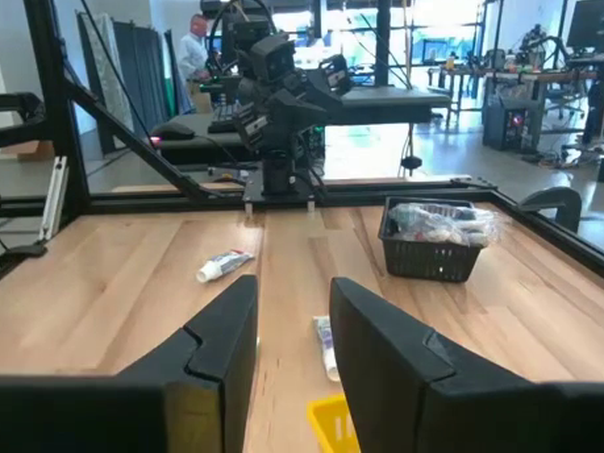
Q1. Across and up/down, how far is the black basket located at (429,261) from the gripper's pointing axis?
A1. Move 17.6 centimetres right and 15.5 centimetres down.

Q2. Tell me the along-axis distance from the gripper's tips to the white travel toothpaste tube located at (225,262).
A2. 38.4 centimetres more.

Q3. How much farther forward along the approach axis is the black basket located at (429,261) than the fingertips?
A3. 33.2 centimetres more.

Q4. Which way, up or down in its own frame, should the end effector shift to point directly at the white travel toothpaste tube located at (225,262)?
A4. Shift down.

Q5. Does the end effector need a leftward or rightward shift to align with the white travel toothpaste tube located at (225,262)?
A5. Looks like left.

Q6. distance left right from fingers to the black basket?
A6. From here, 17.6 centimetres right.

